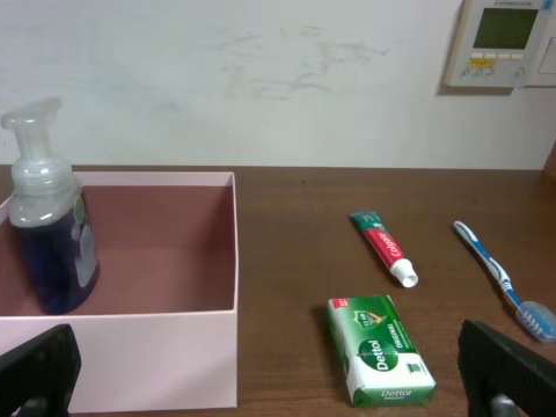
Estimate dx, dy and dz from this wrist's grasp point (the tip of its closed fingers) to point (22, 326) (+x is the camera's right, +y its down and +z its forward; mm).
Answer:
(-134, 30, 102)

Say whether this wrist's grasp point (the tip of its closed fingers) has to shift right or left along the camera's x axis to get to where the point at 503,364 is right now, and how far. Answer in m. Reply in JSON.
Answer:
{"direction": "right", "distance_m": 0.051}

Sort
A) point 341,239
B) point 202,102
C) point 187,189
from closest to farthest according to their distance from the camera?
point 187,189 → point 341,239 → point 202,102

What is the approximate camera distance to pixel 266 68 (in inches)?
21.95

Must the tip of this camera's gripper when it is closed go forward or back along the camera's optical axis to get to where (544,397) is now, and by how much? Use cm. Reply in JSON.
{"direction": "back", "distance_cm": 2.6}

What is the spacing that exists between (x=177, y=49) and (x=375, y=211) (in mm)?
361

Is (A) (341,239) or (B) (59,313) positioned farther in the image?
(A) (341,239)

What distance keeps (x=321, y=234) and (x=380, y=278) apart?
3.72 inches

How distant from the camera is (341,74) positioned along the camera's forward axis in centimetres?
57.5

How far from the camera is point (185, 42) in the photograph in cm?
52.5

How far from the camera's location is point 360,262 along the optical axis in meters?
0.414

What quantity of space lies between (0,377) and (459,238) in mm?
488

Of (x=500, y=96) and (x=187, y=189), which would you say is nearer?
(x=187, y=189)

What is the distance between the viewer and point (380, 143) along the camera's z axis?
0.639 meters

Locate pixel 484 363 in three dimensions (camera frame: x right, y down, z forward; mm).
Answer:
(46, 35, 86)

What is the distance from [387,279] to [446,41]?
1.298 ft

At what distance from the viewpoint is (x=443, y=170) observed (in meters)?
0.668

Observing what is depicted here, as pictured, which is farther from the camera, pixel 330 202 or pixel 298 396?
pixel 330 202

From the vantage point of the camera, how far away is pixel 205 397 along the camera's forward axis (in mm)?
248

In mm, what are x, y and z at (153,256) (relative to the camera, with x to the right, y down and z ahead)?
(-134, 52, 397)

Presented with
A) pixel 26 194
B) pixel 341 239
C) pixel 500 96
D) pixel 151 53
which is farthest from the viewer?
pixel 500 96

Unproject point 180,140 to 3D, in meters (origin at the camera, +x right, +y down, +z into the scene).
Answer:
(-0.158, -0.109, 0.598)

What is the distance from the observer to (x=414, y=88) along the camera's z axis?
1.968 ft

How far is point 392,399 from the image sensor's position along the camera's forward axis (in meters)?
0.257

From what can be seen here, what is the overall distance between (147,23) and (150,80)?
0.077 meters

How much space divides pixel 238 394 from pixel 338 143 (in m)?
0.455

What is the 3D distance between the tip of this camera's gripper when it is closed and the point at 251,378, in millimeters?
206
